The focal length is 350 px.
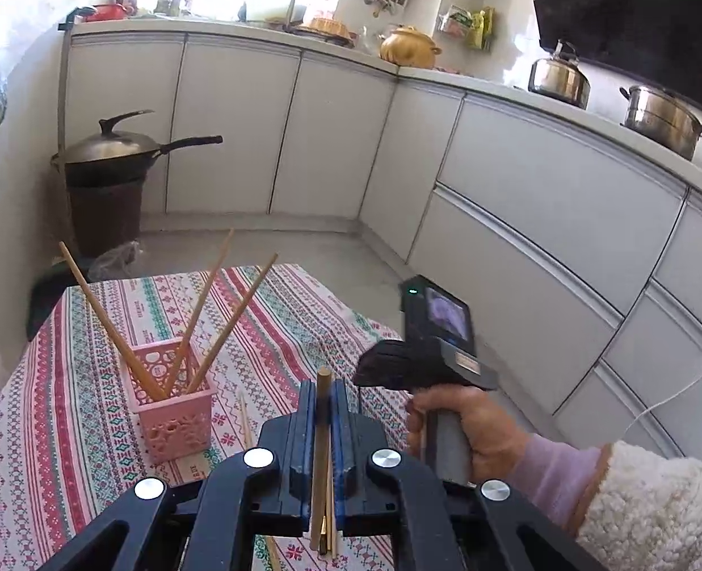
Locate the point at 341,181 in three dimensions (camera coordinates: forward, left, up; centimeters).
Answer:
(140.2, 3.3, 42.8)

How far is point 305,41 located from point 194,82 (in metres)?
0.40

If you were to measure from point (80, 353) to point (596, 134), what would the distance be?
1067mm

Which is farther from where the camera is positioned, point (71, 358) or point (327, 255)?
point (327, 255)

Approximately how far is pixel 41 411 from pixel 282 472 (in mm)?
401

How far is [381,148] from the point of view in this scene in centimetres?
135.7

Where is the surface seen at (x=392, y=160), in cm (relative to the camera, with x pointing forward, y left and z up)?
(130.7, -16.9, 48.8)

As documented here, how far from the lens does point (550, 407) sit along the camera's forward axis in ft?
2.53

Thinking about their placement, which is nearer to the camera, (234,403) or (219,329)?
(234,403)

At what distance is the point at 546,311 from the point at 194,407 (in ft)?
2.70

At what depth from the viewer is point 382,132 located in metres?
1.34

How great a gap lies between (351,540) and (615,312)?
0.71 metres

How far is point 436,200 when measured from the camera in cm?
112.3

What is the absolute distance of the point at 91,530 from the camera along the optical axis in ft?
0.14

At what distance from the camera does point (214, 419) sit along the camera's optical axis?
35.4 cm

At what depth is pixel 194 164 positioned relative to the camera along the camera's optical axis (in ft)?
3.57

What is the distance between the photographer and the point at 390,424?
16.50 inches

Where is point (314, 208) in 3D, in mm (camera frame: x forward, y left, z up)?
(1428, 148, 319)

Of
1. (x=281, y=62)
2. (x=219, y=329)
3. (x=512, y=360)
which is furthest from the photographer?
(x=281, y=62)

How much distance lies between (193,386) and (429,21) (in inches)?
74.26

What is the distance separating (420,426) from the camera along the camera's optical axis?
0.28 m

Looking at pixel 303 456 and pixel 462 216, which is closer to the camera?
pixel 303 456

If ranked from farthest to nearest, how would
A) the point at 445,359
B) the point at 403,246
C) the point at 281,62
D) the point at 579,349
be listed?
the point at 403,246 → the point at 281,62 → the point at 579,349 → the point at 445,359
